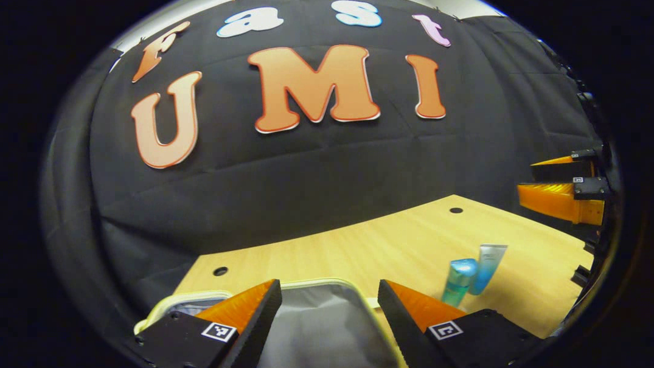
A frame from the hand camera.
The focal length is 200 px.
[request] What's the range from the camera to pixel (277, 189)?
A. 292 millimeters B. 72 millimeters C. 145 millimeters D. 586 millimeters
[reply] D
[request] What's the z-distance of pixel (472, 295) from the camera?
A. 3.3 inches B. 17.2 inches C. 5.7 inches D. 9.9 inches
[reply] D
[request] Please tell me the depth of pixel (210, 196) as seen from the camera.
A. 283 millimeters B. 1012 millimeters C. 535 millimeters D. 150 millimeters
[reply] C
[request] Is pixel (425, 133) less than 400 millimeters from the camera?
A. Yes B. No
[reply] B
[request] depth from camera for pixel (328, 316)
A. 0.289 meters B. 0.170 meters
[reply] A
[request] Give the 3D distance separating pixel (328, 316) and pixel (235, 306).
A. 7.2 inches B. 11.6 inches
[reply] B
